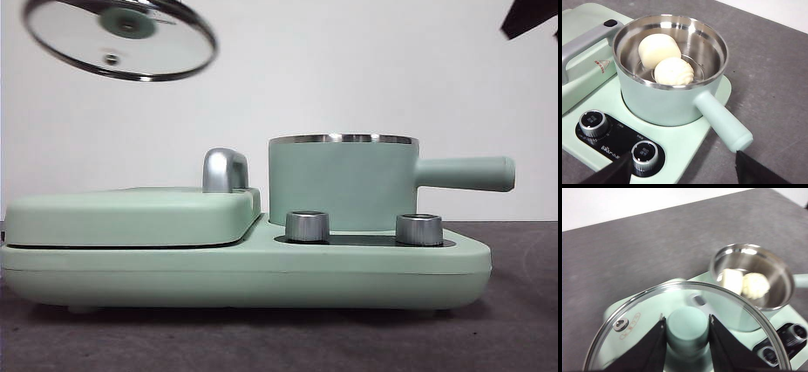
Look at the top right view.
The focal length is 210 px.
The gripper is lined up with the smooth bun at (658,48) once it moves 3.8 centimetres left and 4.5 centimetres up.
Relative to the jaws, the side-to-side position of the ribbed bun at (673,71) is 1.5 centimetres left.
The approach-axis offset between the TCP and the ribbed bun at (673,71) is 17.7 centimetres.
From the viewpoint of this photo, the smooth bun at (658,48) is 30.3 centimetres away.
